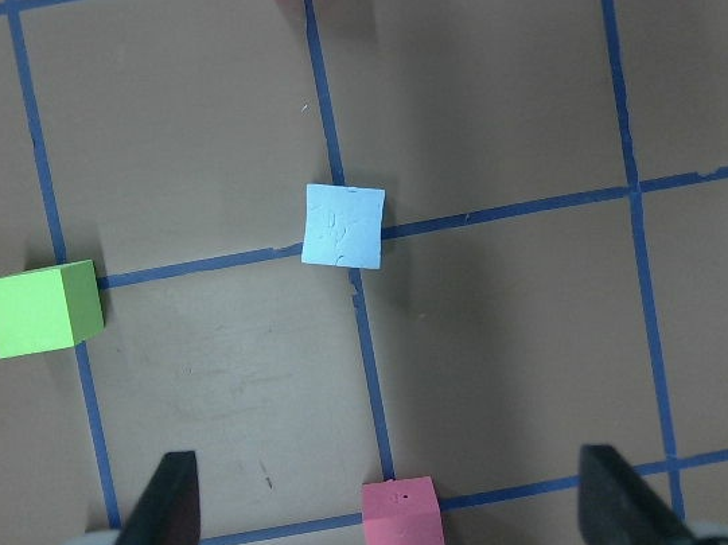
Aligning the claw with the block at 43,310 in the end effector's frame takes 235 mm to the left and 32 mm down.
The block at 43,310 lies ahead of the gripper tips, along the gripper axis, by 306 mm.
